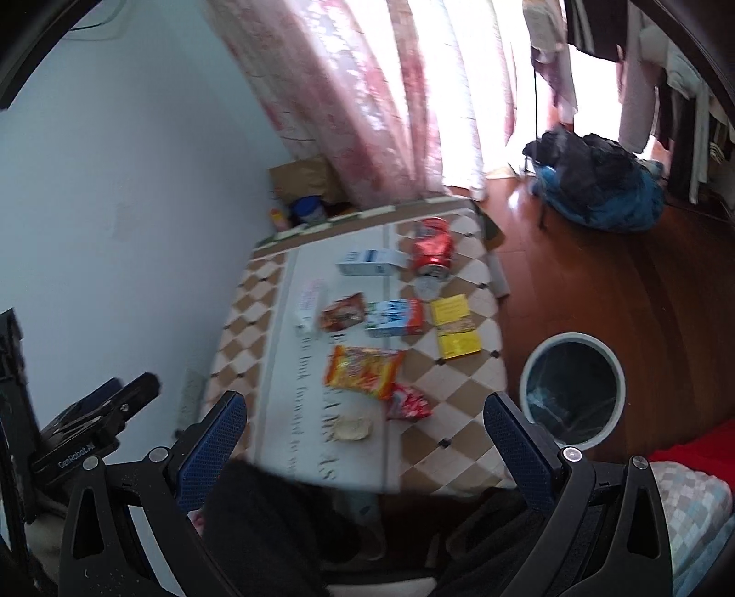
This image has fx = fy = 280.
[request] Point to a crushed red can, then give the depth in centimeters. Answer absent if you can't see it.
[reply] (432,250), 45 centimeters
[request] Measure how far the spot at (496,228) and the spot at (161,112) are from each other. (in centimeters)
[reply] 120 centimeters
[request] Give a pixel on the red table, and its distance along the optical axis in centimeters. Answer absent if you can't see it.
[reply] absent
[request] In the actual world, the spot at (479,175) is how far from the red wrapper at (409,402), in centimeters? Answer absent if you can't see it.
[reply] 108 centimeters
[request] From where this photo was taken, how far away is the spot at (210,295), in centimeters?
[reply] 93 centimeters
[request] Find a checked cloth. Give the pixel, then the depth in centimeters. Answer absent if you can't see it.
[reply] (459,404), 37 centimeters
